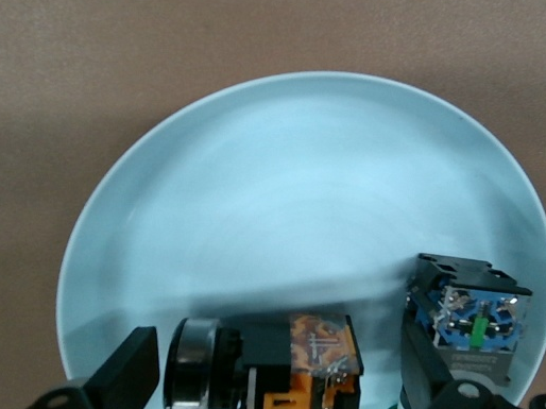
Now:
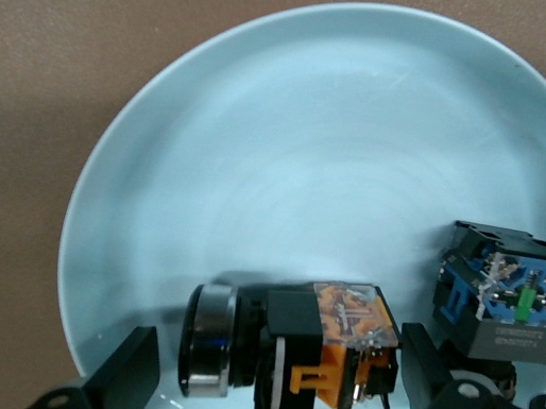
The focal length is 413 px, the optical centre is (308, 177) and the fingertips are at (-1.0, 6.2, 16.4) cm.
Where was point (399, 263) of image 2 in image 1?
[369, 292]
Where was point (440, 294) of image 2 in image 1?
[405, 321]
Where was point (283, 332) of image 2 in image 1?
[256, 363]
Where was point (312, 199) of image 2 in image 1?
[287, 236]
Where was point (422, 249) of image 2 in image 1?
[389, 279]
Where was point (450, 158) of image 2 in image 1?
[411, 198]
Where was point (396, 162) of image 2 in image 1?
[362, 202]
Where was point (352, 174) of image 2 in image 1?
[322, 214]
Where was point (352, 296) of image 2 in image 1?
[323, 326]
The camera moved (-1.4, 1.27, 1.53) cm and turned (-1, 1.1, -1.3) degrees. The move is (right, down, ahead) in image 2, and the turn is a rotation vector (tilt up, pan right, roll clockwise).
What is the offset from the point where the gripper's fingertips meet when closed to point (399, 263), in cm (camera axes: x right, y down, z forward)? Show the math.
Match in image 1: (369, 292)
Lens distortion: small
Corrected for the turn = (369, 292) rotated by (1, -1.1, 1.3) degrees = (358, 285)
Parallax in x = 358 - 399 = -41 px
Pixels from centre = 358 - 308 = 50 px
Depth = (focal length × move right - pixels from centre × move ahead) / parallax = (413 × (-1.4) - 50 × 1.53) / (-41) = (-578.2 - 76.5) / (-41) = -654.7 / (-41) = 16.0 cm
Right of the camera = (x - centre x) × depth / focal length = (399 - 308) × 16.0 / 413 = 3.5 cm
Down from the camera = (y - centre y) × depth / focal length = (263 - 177) × 16.0 / 413 = 3.3 cm
Offset = (right, down, depth) - fingertips = (3.5, 3.3, 16.0) - (-1.0, 6.2, 16.4) = (4.5, -2.9, -0.4) cm
Between the fingers? no
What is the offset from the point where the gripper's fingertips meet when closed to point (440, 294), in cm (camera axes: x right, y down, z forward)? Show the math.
Match in image 1: (405, 321)
Lens distortion: small
Corrected for the turn = (405, 321) rotated by (1, -1.1, 1.3) degrees = (393, 314)
Parallax in x = 393 - 440 = -47 px
Pixels from centre = 393 - 308 = 85 px
Depth = (focal length × move right - pixels from centre × move ahead) / parallax = (413 × (-1.4) - 85 × 1.53) / (-47) = (-578.2 - 130.05) / (-47) = -708.25 / (-47) = 15.1 cm
Right of the camera = (x - centre x) × depth / focal length = (440 - 308) × 15.1 / 413 = 4.8 cm
Down from the camera = (y - centre y) × depth / focal length = (294 - 177) × 15.1 / 413 = 4.3 cm
Offset = (right, down, depth) - fingertips = (4.8, 4.3, 15.1) - (-1.0, 6.2, 16.4) = (5.8, -1.9, -1.3) cm
Between the fingers? no
